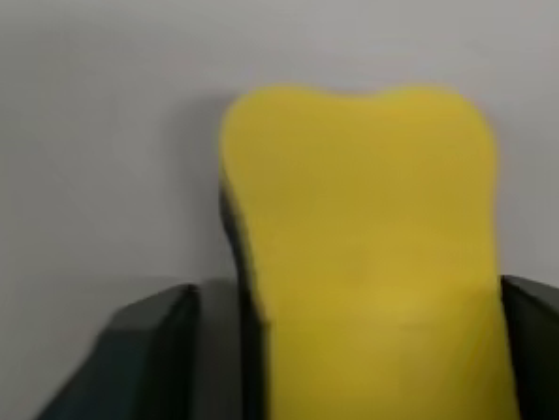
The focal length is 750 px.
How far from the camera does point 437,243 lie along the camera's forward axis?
97 millimetres

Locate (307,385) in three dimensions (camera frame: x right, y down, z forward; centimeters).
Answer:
(0.3, 2.1, 8.7)

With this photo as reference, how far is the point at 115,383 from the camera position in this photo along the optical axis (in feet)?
0.232

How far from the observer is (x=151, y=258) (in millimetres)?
110

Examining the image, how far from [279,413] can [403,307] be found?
2.0cm

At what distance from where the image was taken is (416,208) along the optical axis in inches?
3.90

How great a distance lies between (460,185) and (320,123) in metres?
0.021

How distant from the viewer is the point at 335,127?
102 mm

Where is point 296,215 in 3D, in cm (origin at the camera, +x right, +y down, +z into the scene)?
(0.2, 0.1, 9.5)

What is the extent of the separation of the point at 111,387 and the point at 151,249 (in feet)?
0.136

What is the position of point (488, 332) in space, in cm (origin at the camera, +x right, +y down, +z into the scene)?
(2.6, 1.5, 9.3)

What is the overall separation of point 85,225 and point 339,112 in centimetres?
4.1

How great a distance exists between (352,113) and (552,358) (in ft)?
0.137

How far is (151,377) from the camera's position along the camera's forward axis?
7.3 centimetres

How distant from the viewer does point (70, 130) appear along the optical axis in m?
0.115

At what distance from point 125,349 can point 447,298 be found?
0.042m

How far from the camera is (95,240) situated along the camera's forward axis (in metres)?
0.110

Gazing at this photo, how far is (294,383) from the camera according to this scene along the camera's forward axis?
87mm
